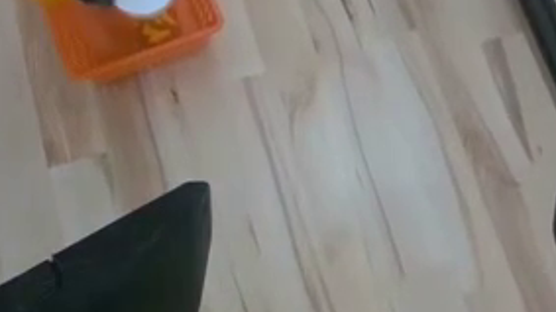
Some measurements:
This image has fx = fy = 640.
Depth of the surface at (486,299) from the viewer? It's 47.2cm away.
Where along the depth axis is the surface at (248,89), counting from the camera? Roughly 50.1cm from the viewpoint.
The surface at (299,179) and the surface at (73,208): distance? Approximately 16.5cm.
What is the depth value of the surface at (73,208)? Roughly 47.7cm.
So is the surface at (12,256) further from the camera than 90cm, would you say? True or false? false
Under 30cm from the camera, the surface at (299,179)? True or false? false
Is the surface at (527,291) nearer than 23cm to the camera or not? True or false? false
